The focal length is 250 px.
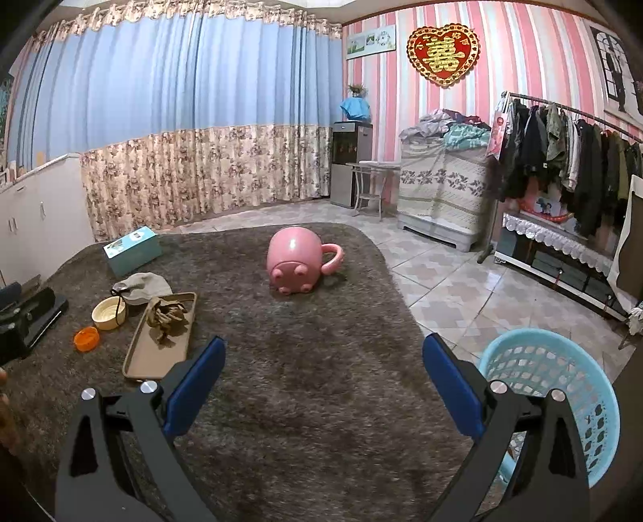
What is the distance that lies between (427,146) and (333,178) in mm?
1394

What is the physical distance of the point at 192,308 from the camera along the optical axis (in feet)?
0.908

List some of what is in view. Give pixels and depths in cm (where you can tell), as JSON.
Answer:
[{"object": "orange lid", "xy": [86, 338]}, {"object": "light-blue trash basket", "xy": [592, 395]}, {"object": "grey crumpled wrapper", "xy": [141, 285], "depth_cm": 28.9}, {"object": "brown crumpled scrap", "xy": [166, 314], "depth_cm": 23.4}, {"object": "teal box", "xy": [132, 251], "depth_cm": 35.5}, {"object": "cream round lid", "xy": [108, 308]}]

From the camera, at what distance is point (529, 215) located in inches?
56.99

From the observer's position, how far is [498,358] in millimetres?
242

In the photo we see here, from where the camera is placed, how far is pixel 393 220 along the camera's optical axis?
243.5 centimetres

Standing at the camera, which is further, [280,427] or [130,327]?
[130,327]

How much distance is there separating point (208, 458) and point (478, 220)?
2084 mm

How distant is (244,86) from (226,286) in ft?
8.513

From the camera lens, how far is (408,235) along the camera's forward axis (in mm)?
2054

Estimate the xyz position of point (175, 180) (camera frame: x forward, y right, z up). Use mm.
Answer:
(1991, -1420, 798)

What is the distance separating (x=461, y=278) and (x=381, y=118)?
6.841ft

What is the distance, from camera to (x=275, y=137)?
2.479m

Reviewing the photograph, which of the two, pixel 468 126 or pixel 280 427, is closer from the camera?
pixel 280 427

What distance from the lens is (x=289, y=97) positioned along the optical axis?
233.3cm

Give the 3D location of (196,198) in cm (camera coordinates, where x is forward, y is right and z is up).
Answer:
(224.1, -129.6, 66.5)

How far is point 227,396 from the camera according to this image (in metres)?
0.181
